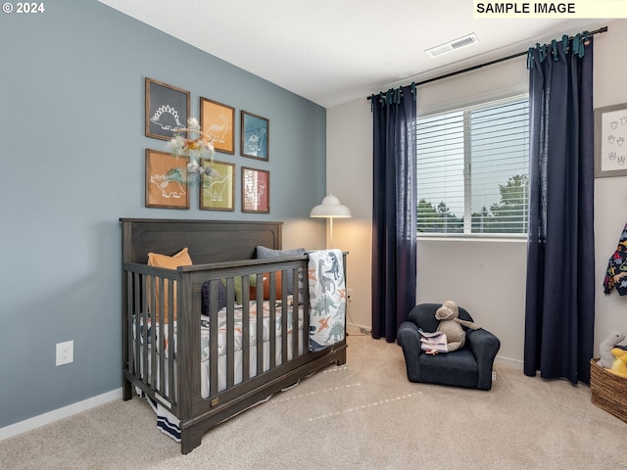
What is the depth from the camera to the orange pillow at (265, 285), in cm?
252.5
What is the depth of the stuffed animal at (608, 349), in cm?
197.9
